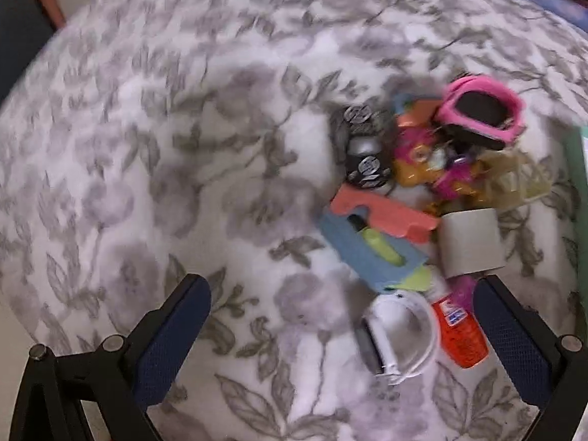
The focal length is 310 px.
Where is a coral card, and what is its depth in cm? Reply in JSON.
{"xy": [381, 217], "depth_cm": 19.3}
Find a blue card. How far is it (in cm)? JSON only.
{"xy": [366, 250], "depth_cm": 18.0}
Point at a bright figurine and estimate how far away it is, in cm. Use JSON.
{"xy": [429, 164], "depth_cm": 20.3}
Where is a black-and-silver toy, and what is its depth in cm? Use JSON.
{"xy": [364, 144], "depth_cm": 20.6}
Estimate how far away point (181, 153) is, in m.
0.23
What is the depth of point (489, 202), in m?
0.20
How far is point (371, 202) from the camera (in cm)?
19.9
